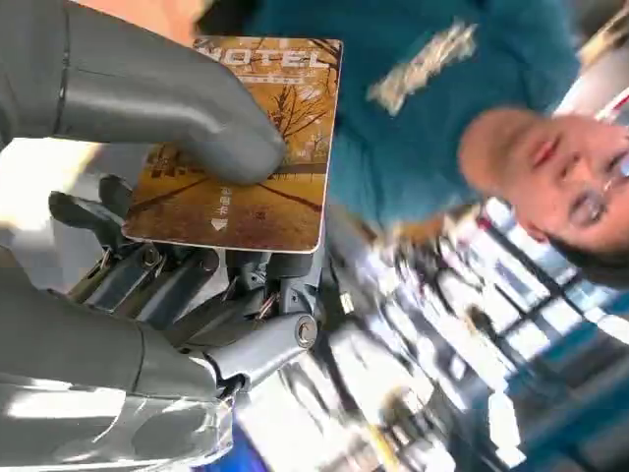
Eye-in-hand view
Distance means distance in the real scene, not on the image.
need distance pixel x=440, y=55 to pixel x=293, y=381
170.9 centimetres
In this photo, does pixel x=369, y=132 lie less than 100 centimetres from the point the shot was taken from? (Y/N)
Y
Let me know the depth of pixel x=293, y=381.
206.9 centimetres
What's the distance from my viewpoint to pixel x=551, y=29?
70.2 centimetres
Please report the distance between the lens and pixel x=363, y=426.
205.5 centimetres
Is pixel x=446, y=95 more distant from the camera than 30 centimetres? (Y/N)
Y
